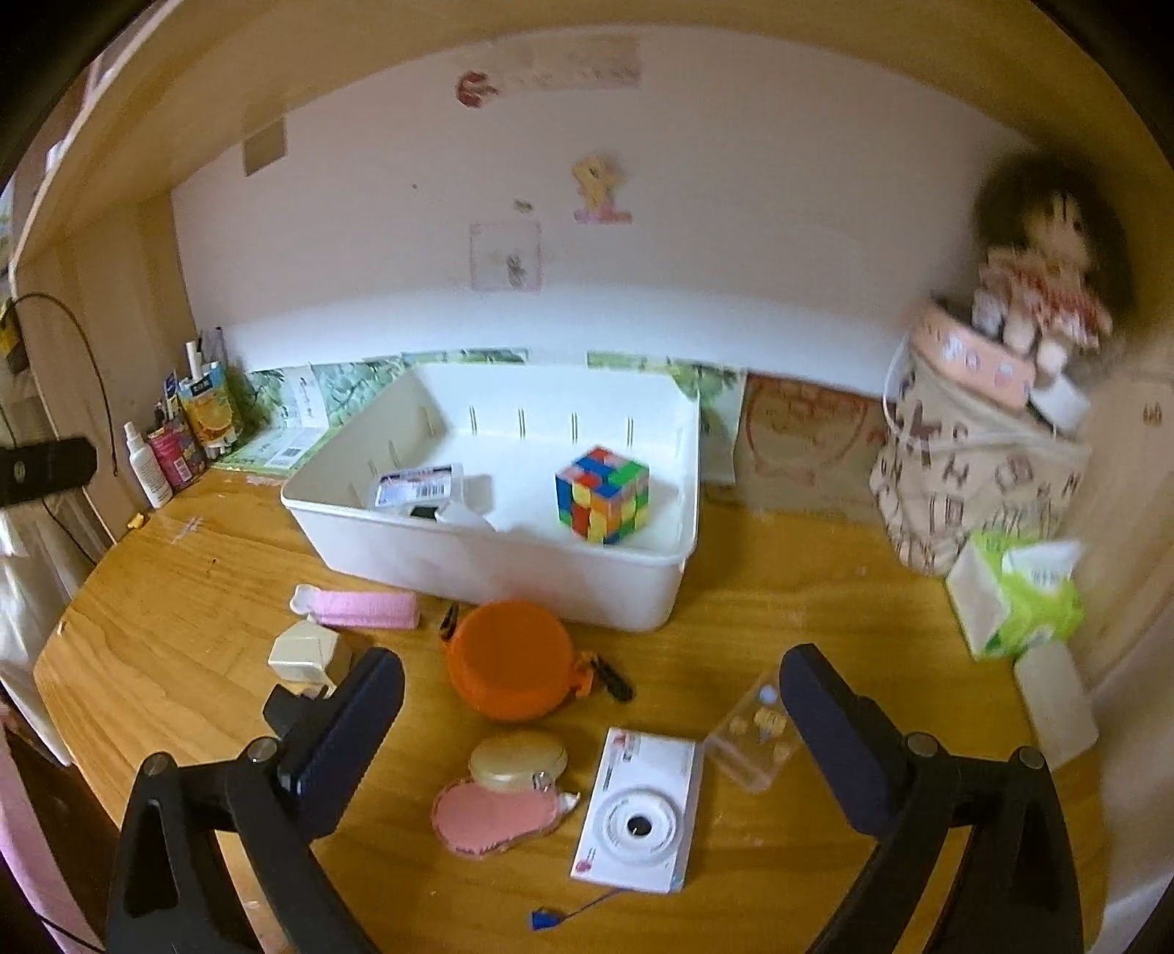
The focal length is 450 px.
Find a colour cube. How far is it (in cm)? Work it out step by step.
Position in the image: (601, 492)
Edges: (557, 495), (648, 495)
Size in the image = 648 - 557 = 91 px
Actual size ≈ 7.2 cm
Depth = focal length × actual size / size in the image = 450 × 7.2 / 91 = 35.6 cm
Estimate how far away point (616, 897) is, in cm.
17.2
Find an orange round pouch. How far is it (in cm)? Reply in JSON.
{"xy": [511, 654], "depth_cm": 24.3}
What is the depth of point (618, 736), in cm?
22.6
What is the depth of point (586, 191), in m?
0.312
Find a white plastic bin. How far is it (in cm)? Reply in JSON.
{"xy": [511, 425], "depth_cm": 47.8}
